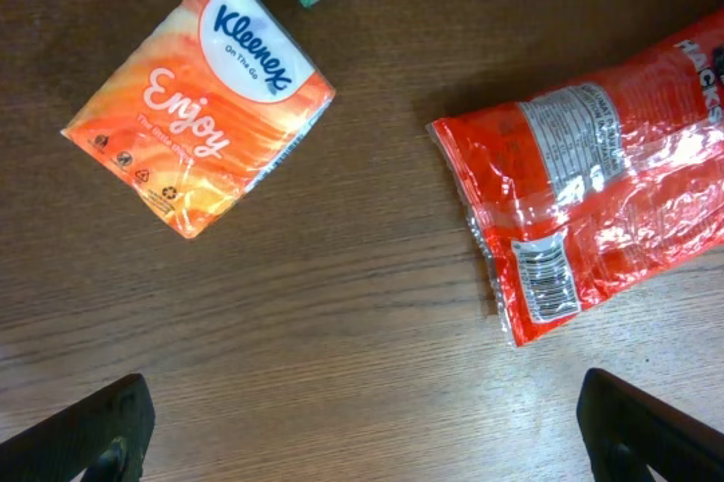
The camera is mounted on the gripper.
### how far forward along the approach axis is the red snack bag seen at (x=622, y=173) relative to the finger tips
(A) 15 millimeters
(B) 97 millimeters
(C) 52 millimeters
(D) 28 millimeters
(B)

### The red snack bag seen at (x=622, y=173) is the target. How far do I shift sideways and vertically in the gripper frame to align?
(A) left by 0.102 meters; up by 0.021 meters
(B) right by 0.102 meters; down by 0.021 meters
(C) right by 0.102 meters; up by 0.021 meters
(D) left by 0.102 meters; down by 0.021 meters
(C)

